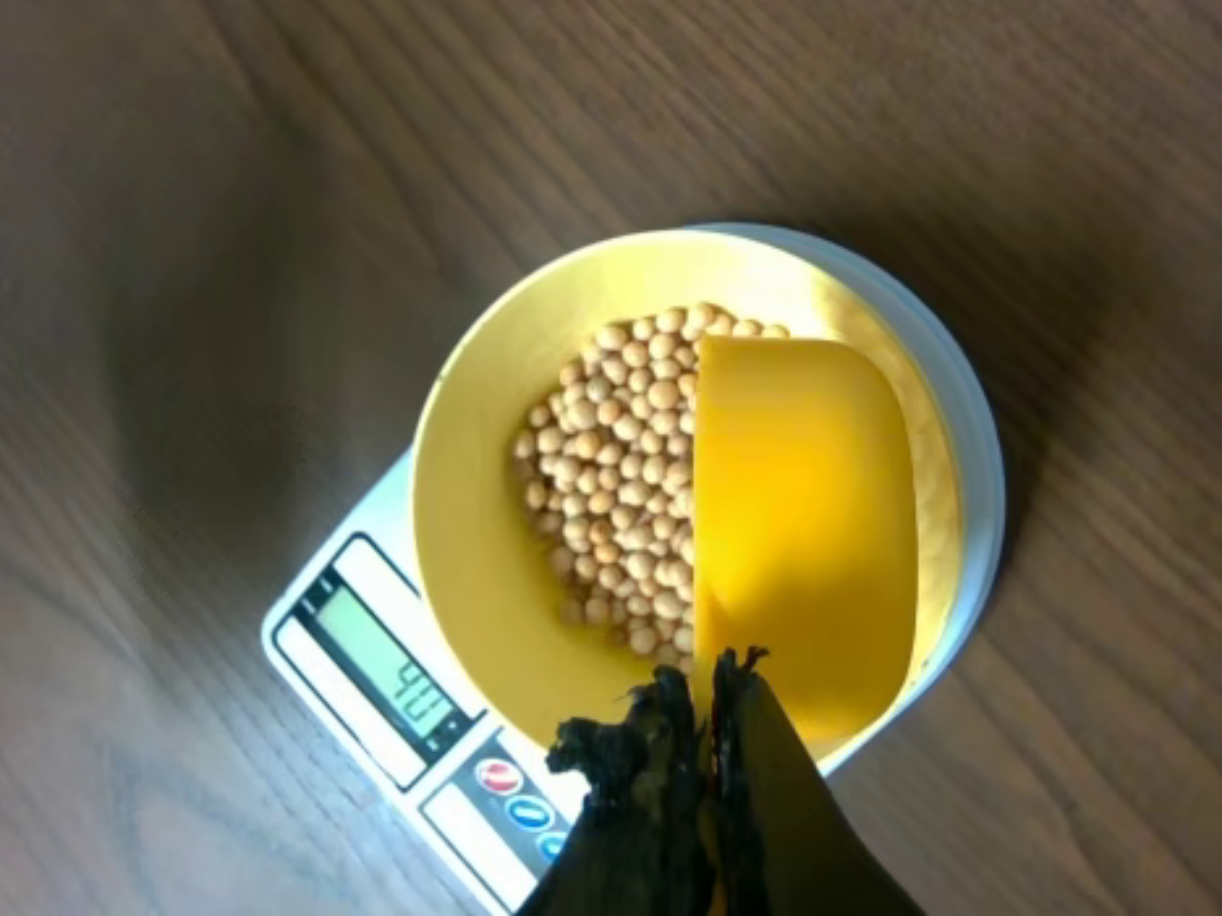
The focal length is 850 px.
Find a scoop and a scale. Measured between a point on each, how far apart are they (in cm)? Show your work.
Scoop: pixel (804, 456), depth: about 11.7 cm
Scale: pixel (362, 658), depth: about 26.5 cm
Difference across the image: about 13.3 cm
Depth difference = 26.5 - 11.7 = 14.8 cm
Distance = sqrt(difference across the image^2 + depth difference^2) = sqrt(13.3^2 + 14.8^2) = 19.9 cm
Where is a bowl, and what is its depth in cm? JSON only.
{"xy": [548, 671], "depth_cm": 20.1}
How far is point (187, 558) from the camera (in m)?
0.295
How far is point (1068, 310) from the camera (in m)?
0.238
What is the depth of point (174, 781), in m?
0.301
